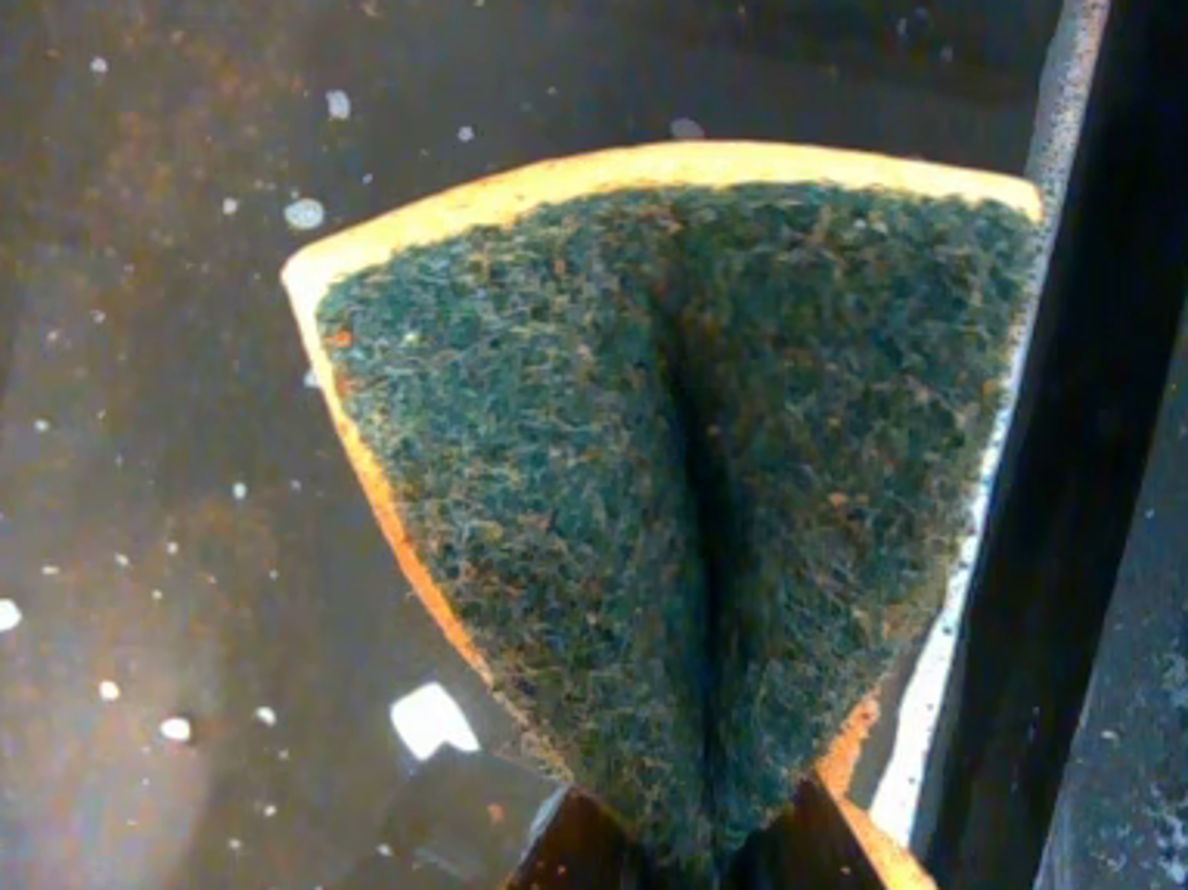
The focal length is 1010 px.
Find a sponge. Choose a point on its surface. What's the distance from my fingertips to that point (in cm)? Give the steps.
Where the fingertips would meet: pixel (681, 780), depth ≈ 9.5 cm
Sponge: pixel (662, 345), depth ≈ 7.9 cm
Forward = object depth - fingertip depth = 7.9 - 9.5 = -1.6 cm
Right of the fingertips ≈ -0.1 cm
Down from the fingertips ≈ -4.0 cm
Straight-line distance = √(forward² + right² + down²) = √((-1.6)² + (-0.1)² + (-4.0)²) = 4.3 cm
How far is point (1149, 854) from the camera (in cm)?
16.9
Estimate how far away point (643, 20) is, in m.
0.153
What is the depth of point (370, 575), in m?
0.161
